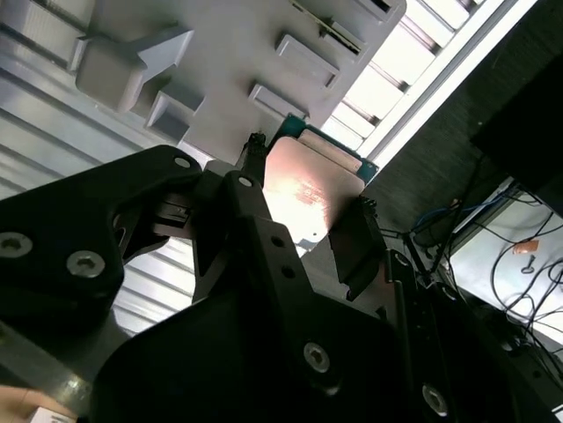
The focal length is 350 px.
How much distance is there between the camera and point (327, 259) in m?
1.557

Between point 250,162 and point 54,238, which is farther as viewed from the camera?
point 250,162

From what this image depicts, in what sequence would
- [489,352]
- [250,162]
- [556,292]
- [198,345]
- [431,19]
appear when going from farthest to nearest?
[556,292] → [431,19] → [250,162] → [489,352] → [198,345]

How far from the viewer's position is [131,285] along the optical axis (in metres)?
0.465

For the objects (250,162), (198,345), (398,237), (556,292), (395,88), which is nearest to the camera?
(198,345)

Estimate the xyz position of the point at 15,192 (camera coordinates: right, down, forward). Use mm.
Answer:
(-298, -20, 389)

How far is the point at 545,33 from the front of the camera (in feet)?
3.431

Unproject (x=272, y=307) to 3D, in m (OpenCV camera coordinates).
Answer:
(-0.001, 0.019, 0.068)

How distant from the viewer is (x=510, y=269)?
138.1cm

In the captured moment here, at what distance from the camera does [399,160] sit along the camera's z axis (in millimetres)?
1290

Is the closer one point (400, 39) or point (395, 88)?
point (400, 39)

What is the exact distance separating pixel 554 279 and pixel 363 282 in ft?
5.616

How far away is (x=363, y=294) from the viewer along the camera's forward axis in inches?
4.54

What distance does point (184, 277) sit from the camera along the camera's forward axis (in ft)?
1.497

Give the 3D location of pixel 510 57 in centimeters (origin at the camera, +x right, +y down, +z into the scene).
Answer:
(72.4, -47.7, 108.2)

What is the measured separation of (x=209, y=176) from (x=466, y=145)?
134.9 cm

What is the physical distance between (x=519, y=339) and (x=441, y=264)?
0.920 m

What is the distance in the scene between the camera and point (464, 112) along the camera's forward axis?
117.9 cm

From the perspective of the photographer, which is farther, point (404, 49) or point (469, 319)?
point (404, 49)

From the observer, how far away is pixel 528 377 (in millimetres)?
1650

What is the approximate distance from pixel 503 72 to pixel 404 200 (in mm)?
538

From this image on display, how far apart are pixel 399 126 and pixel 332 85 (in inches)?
3.41

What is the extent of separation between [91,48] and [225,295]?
163 mm
